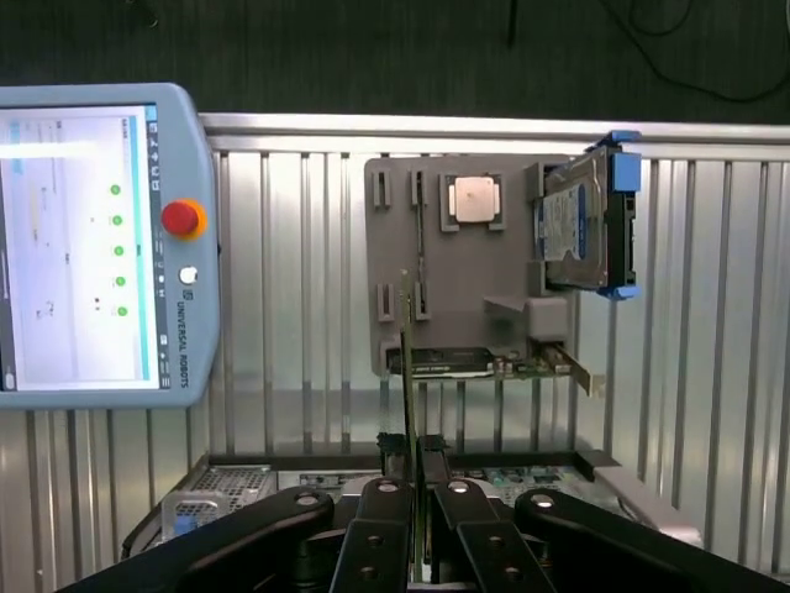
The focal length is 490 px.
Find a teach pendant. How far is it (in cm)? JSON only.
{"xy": [93, 247], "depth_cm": 44.4}
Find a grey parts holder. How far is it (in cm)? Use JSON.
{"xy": [462, 277], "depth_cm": 48.4}
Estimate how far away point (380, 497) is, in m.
0.104
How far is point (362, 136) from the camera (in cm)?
48.7
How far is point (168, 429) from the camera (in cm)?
48.8
